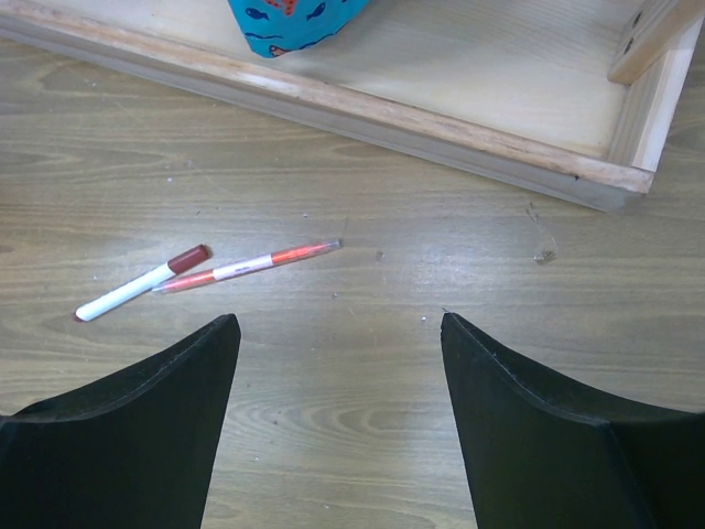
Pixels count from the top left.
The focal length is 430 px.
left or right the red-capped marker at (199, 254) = Left.
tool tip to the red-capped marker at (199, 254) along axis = 0.15 m.
